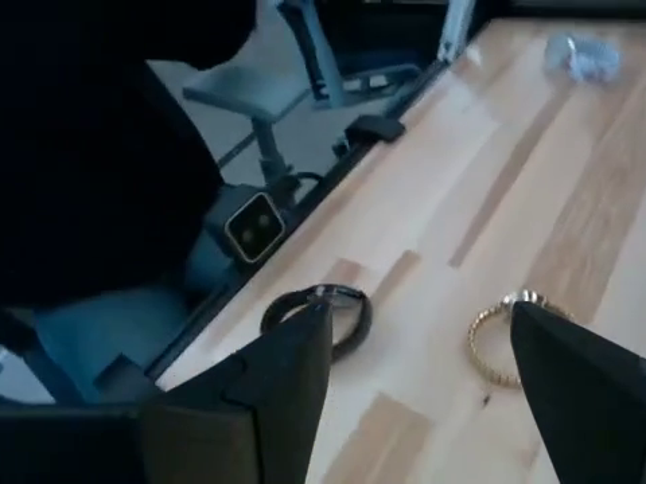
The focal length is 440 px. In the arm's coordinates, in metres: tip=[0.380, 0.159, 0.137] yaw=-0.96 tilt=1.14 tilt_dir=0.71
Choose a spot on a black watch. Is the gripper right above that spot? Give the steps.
Black watch: at (361, 323)
Spot straight below the gripper: below the picture
Offset right in the picture ≈ -0.051 m
Offset up in the picture ≈ 0.093 m
Picture right, in the arm's axes = (cos(yaw), sin(yaw)) = (cos(-0.96), sin(-0.96)) = (0.574, -0.819)
Picture up, in the arm's axes = (-sin(yaw), cos(yaw)) = (0.819, 0.574)
Move = offset right × picture right + offset up × picture up = -0.051 × (0.574, -0.819) + 0.093 × (0.819, 0.574) = (0.047, 0.095) m
Goal = tip + move = (0.380, 0.159) + (0.047, 0.095) = (0.427, 0.254) m
Distance to move = √(0.047² + 0.095²) = 0.106 m
Lined up (within 0.02 m)? 0.106 ≥ 0.02, so no
